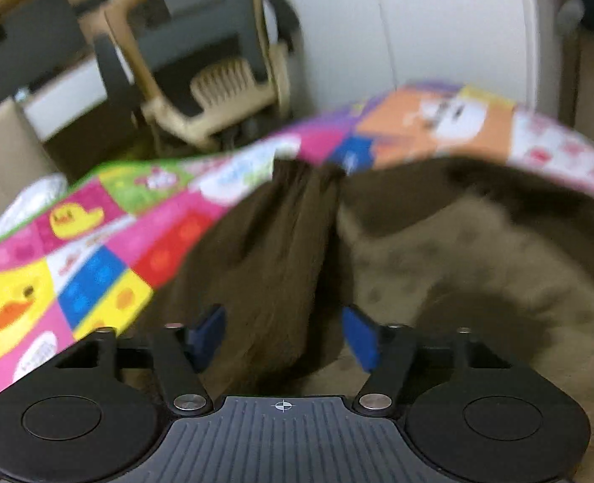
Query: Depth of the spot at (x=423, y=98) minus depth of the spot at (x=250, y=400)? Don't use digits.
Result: Thirteen inches
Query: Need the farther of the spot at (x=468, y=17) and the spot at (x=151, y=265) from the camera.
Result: The spot at (x=468, y=17)
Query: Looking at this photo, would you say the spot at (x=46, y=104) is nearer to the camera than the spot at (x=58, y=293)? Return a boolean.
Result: False
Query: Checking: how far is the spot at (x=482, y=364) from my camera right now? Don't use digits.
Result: Three inches
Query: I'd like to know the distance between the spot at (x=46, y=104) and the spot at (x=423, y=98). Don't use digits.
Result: Forty-six inches
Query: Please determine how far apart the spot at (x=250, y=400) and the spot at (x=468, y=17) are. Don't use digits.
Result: Twenty-nine inches
